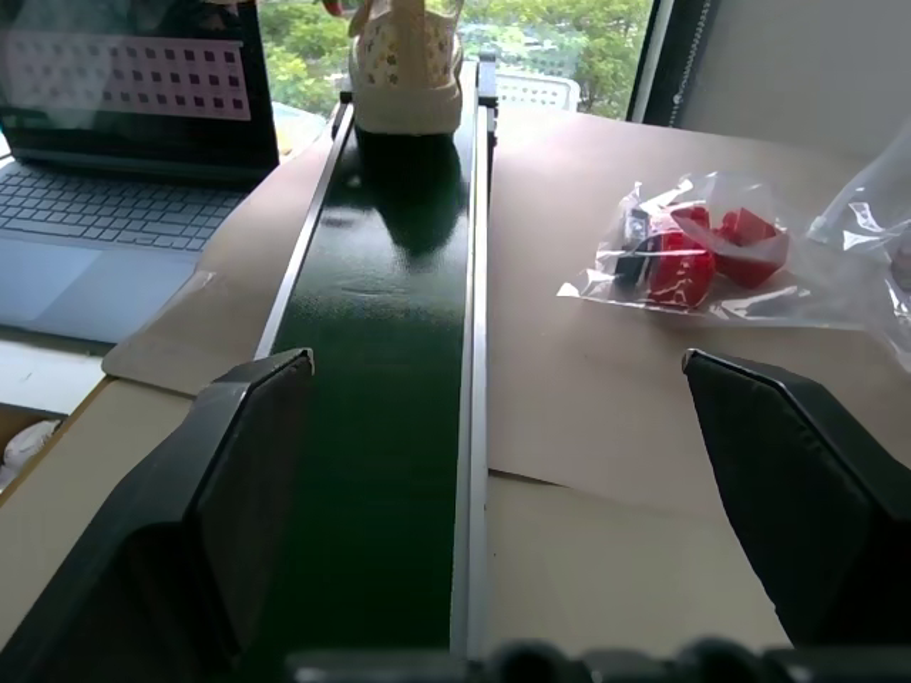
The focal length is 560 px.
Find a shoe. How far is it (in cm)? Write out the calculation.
Position in the image: (406, 49)
Edge pixels: (349, 67), (460, 67)
Size in the image = 460 - 349 = 111 px
Physical size ≈ 7.1 cm
Depth = focal length * physical size / size in the image = 560 * 7.1 / 111 = 35.8 cm
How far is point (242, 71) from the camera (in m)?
0.47
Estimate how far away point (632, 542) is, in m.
0.24
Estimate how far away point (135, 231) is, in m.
0.48
